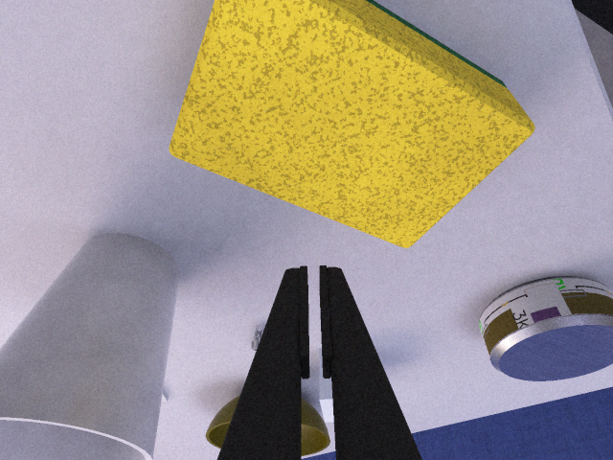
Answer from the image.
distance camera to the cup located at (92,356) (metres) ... 0.17
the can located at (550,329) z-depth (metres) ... 0.23
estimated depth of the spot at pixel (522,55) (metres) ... 0.15
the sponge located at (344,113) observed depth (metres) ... 0.13
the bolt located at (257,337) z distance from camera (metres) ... 0.30
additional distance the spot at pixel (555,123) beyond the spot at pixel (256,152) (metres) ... 0.03
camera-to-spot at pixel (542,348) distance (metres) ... 0.24
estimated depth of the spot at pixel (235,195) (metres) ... 0.21
